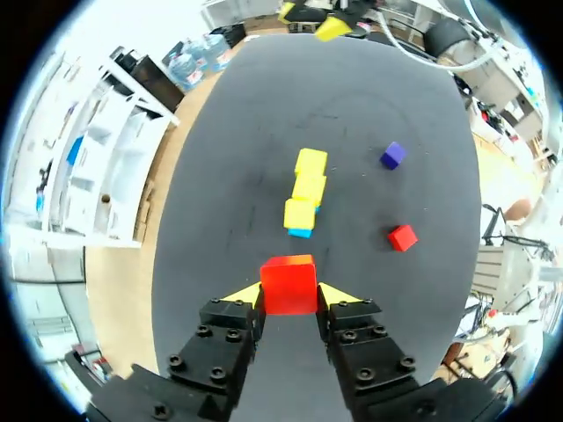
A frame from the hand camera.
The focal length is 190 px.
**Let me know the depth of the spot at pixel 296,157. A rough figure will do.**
31 centimeters from the camera.

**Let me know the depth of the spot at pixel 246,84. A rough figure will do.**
36 centimeters from the camera.

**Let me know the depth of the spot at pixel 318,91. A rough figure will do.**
32 centimeters from the camera.

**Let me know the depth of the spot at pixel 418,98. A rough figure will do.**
29 centimeters from the camera.

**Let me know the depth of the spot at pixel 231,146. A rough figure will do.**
33 centimeters from the camera.

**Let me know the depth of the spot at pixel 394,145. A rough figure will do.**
25 centimeters from the camera.

